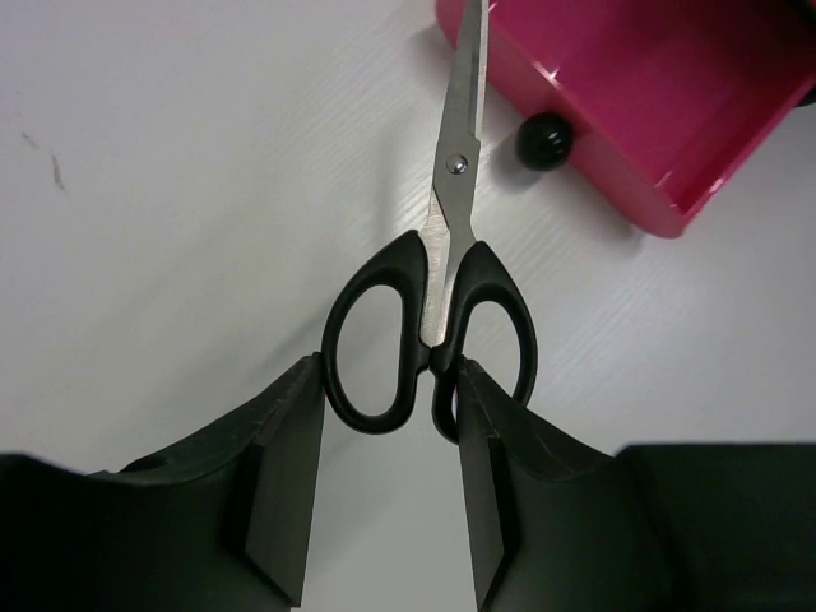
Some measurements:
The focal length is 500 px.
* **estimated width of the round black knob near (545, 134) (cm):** 2.8
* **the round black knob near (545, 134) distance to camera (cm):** 25.4
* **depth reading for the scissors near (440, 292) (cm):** 15.1
